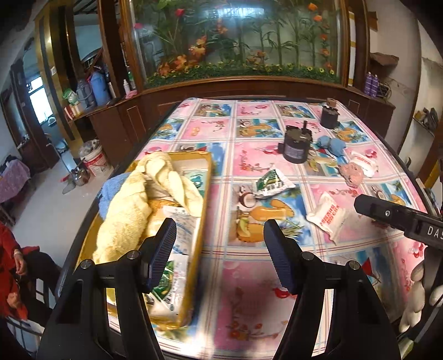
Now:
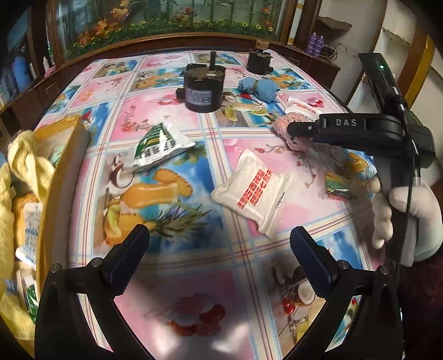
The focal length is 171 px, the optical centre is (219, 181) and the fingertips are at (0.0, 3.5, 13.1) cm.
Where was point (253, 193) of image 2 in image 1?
[328, 217]
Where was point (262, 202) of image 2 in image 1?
[333, 223]
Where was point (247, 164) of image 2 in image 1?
[325, 201]
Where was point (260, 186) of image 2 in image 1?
[332, 214]
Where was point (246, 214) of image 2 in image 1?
[323, 229]
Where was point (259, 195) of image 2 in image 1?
[331, 219]
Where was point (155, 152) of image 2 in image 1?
[272, 188]
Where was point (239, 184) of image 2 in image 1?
[320, 212]
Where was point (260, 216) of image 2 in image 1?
[331, 231]
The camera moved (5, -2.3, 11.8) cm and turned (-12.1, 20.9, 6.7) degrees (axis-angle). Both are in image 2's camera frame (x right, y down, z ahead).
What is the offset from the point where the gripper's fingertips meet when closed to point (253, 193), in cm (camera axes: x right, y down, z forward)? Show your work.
Same point in image 1: (328, 217)
Lens distortion: too large to triangulate
Depth ≈ 15.8 cm
Right of the camera = (x - centre x) × depth / focal length = (253 - 219) × 15.8 / 171 = 3.1 cm
Down from the camera = (y - centre y) × depth / focal length = (193 - 181) × 15.8 / 171 = 1.1 cm
From the fingertips = (right, down, depth) - fingertips = (3.1, 1.1, 15.8) - (0.0, 3.5, 13.1) = (3.1, -2.4, 2.7) cm
Would the fingertips close on that exact spot? no
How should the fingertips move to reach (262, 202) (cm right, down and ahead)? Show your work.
Same point in image 1: (333, 223)
Lens distortion: too large to triangulate
Depth ≈ 15.5 cm
Right of the camera = (x - centre x) × depth / focal length = (262 - 219) × 15.5 / 171 = 3.9 cm
Down from the camera = (y - centre y) × depth / focal length = (202 - 181) × 15.5 / 171 = 1.9 cm
From the fingertips = (right, down, depth) - fingertips = (3.9, 1.9, 15.5) - (0.0, 3.5, 13.1) = (3.9, -1.6, 2.4) cm
Would the fingertips close on that exact spot? no
